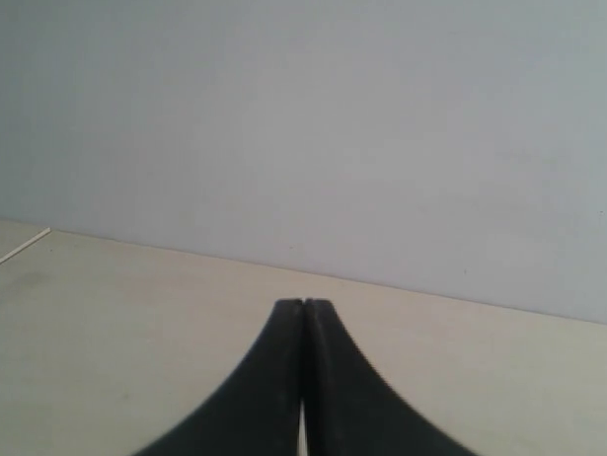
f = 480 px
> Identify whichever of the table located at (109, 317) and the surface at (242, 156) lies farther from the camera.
The surface at (242, 156)
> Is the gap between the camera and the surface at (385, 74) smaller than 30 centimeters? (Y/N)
N
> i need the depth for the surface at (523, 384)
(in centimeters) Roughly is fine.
52 centimeters
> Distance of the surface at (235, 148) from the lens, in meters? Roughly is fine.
0.62 meters
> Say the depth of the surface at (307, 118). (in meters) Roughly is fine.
0.59 meters
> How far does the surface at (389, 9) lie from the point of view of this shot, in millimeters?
520 millimeters
